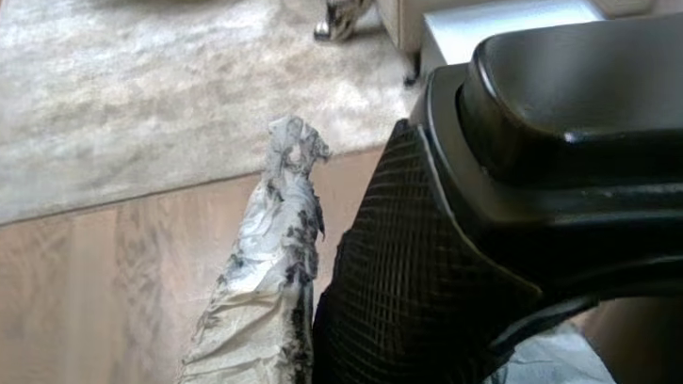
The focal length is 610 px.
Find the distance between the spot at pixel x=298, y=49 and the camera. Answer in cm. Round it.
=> Estimated at 245 cm.
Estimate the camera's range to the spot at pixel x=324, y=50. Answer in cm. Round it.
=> The spot at pixel x=324, y=50 sits about 244 cm away.
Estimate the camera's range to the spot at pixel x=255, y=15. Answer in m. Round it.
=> It's about 2.65 m away.
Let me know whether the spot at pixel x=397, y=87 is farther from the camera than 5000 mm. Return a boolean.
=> false
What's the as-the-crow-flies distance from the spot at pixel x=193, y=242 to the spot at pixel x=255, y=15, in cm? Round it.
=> Best guess: 128 cm.
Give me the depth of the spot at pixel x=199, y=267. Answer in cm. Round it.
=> Estimated at 167 cm.
